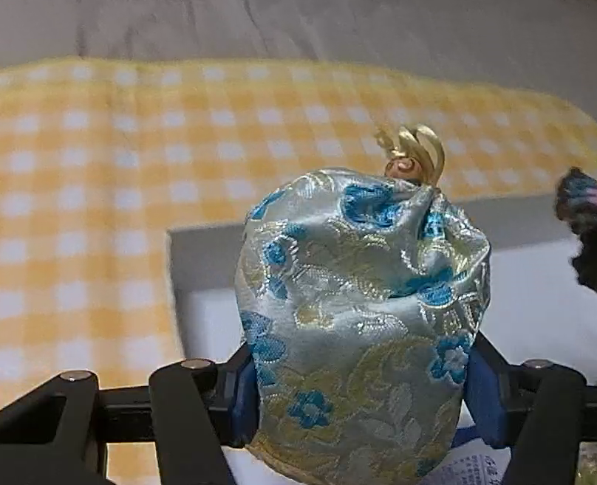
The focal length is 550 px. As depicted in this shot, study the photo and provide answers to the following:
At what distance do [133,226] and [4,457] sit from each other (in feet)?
0.925

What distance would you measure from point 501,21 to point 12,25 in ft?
2.078

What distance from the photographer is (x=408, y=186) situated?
126 mm

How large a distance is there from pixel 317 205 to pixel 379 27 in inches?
21.47

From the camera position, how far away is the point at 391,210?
0.403 ft

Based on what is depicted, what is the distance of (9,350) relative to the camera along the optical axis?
0.264m

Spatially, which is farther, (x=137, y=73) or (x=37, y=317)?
(x=137, y=73)

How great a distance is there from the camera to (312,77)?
482 mm

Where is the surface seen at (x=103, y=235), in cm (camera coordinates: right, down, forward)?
(-12.1, -0.3, 32.9)

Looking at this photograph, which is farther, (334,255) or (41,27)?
(41,27)

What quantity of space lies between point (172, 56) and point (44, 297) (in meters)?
0.277

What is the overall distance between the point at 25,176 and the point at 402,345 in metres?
0.321

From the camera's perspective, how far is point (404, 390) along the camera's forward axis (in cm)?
11.9

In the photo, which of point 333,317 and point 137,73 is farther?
point 137,73

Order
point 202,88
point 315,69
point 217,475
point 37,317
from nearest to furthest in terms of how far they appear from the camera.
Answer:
point 217,475 → point 37,317 → point 202,88 → point 315,69

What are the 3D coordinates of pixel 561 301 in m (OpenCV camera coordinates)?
(0.182, 0.043, 0.353)

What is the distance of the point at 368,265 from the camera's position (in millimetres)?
118

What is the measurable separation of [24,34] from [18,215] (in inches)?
9.85

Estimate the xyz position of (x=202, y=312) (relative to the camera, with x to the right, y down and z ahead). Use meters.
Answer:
(-0.054, 0.039, 0.301)

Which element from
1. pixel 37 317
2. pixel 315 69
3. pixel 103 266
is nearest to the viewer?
pixel 37 317

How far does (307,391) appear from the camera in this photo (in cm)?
11.9

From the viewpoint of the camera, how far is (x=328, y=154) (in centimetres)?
41.9

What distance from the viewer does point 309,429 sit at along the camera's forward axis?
0.407ft
